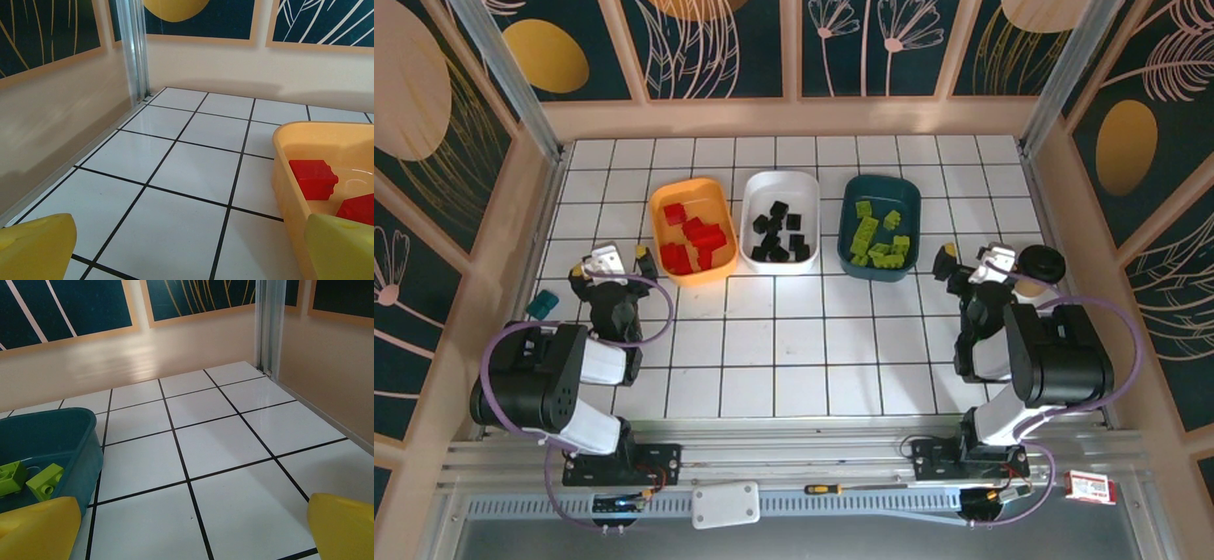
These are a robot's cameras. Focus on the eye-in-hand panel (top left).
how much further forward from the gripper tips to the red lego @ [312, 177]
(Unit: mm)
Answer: ~127 mm
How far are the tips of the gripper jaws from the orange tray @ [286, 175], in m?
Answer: ~0.133 m
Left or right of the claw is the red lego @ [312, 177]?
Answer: right
